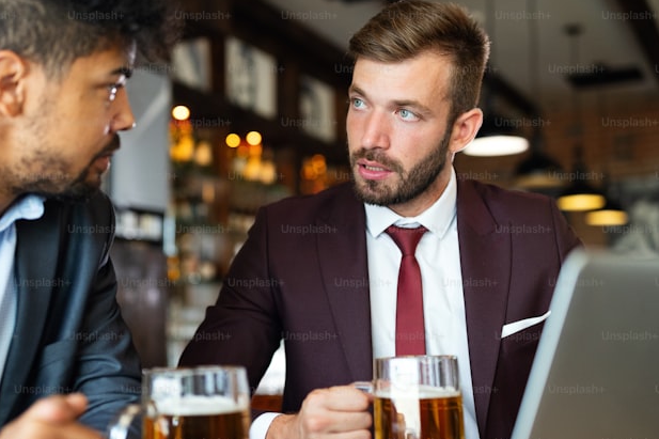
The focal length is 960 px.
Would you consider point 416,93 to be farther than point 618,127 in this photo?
No

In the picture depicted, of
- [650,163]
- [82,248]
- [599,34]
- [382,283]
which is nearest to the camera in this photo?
[82,248]

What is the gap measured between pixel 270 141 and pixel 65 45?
5.75 meters

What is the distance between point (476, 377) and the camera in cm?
185

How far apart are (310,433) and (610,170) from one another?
9.34 m

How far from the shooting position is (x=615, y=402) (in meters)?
0.83

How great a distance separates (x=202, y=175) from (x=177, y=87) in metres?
0.85

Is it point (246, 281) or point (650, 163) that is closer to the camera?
point (246, 281)

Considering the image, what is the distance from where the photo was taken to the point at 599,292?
73 centimetres

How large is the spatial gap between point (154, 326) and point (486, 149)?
7.44 ft

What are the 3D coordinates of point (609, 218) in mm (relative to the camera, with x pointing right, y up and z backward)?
(2501, 6, -8792)

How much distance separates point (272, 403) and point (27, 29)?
1.27 metres

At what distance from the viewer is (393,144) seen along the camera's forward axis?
2.00 m

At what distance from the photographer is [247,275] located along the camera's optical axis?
2011mm

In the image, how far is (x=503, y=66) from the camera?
329 inches

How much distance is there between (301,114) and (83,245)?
6.01 m

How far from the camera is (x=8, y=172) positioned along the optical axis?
50.4 inches

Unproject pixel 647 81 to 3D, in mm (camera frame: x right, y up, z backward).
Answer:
(2942, 1274, -9161)

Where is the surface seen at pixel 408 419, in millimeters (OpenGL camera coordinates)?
(98, -250, -1198)

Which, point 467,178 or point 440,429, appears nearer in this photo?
point 440,429

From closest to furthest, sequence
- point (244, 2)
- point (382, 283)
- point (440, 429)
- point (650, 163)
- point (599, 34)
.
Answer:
point (440, 429) → point (382, 283) → point (244, 2) → point (599, 34) → point (650, 163)

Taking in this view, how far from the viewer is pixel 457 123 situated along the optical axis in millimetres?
2170

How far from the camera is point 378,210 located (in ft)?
6.61
